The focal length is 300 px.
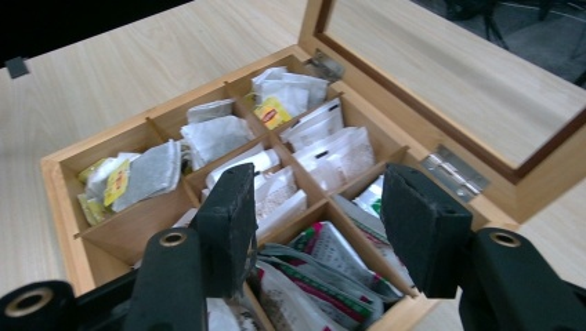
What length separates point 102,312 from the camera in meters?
0.060

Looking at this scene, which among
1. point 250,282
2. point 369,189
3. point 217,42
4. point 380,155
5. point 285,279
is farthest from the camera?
point 217,42

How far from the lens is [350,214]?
0.184 metres

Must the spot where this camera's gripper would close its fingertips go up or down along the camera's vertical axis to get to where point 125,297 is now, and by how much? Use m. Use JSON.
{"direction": "down", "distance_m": 0.022}

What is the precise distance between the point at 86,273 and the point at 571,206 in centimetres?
37.3

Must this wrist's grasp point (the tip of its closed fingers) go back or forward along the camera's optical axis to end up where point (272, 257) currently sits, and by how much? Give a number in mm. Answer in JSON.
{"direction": "forward", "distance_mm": 54}

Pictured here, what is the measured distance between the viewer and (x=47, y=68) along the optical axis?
40.1 cm

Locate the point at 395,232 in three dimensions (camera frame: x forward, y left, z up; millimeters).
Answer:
(85, -30, -19)

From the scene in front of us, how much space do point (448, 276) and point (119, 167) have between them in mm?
222

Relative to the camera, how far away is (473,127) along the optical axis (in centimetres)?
31.5

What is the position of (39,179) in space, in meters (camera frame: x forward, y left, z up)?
(0.297, 0.252, -0.015)

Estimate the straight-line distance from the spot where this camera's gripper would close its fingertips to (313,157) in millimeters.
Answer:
113

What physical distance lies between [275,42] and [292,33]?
0.030 meters

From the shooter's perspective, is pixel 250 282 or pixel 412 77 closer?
pixel 250 282

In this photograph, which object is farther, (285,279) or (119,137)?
(119,137)

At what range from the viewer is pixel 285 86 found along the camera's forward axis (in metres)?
0.252

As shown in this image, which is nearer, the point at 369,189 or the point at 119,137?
the point at 369,189

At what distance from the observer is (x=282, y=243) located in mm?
180

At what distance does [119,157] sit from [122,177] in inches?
1.09

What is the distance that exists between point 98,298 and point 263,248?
0.116 meters

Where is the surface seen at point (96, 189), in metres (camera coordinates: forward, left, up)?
(0.225, 0.148, -0.019)

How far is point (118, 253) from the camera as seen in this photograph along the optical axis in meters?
0.213

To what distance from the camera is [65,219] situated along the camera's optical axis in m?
0.188

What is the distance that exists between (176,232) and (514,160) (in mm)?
192

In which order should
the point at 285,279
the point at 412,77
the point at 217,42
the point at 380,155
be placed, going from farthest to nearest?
the point at 217,42 → the point at 412,77 → the point at 380,155 → the point at 285,279

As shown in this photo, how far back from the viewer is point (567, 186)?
155 mm

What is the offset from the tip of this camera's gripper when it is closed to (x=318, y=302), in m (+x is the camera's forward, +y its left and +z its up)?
(0.046, -0.005, -0.066)
